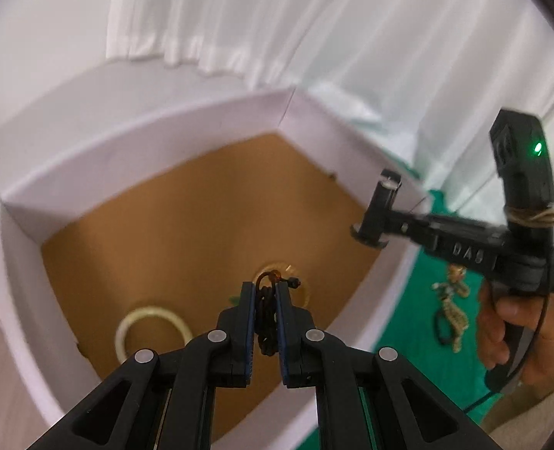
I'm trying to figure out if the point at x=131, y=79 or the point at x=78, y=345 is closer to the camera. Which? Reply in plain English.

The point at x=78, y=345.

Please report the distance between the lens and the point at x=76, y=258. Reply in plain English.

Maybe 18.8 centimeters.

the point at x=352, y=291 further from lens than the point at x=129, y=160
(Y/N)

Y

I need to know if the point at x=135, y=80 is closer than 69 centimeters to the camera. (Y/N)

Y

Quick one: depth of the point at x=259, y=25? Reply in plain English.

Around 41.9 centimeters.

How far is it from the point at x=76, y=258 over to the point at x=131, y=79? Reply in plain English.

roughly 50.6 centimeters

